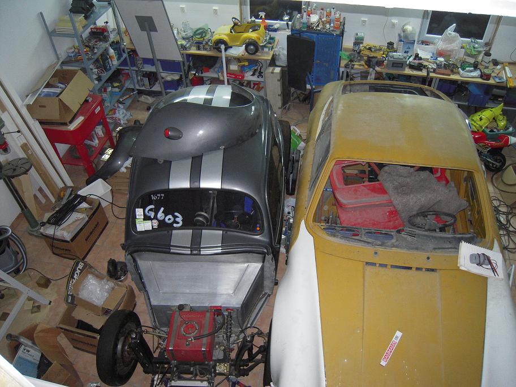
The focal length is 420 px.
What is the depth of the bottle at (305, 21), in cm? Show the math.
Opposite edges: (304, 11), (304, 30)
Actual size ≈ 25.2 cm
Size in pixels = 30 − 11 = 19 px
Distance = focal length × actual size ÷ size in pixels = 420 × 25.2 ÷ 19 = 557.1 cm
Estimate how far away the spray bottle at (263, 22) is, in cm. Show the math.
Opposite edges: (261, 12), (265, 30)
Actual size ≈ 26.8 cm
Size in pixels = √((265 − 261)² + (30 − 12)²) = 18 px
Distance = focal length × actual size ÷ size in pixels = 420 × 26.8 ÷ 18 = 625.3 cm
